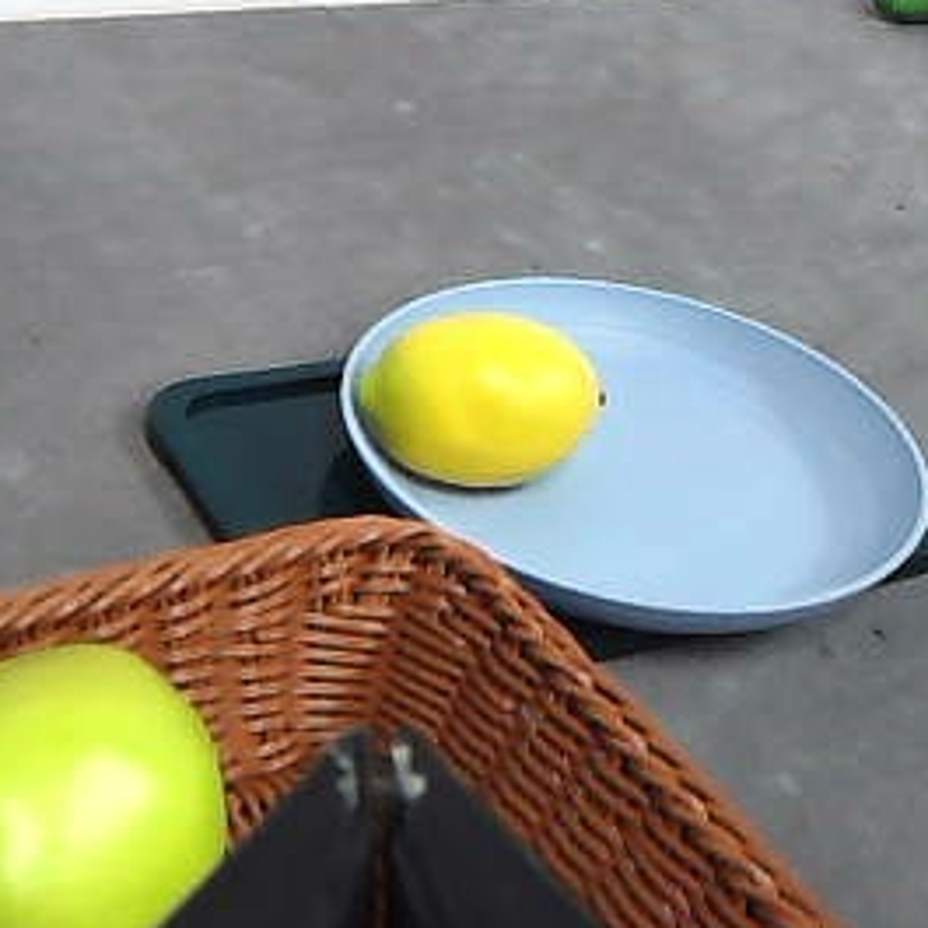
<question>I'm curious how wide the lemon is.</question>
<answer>Approximately 57mm</answer>
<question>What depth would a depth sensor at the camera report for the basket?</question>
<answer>Approximately 416mm</answer>
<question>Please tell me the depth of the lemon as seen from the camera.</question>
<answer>Approximately 507mm</answer>
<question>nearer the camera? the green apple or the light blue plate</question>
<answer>The green apple</answer>
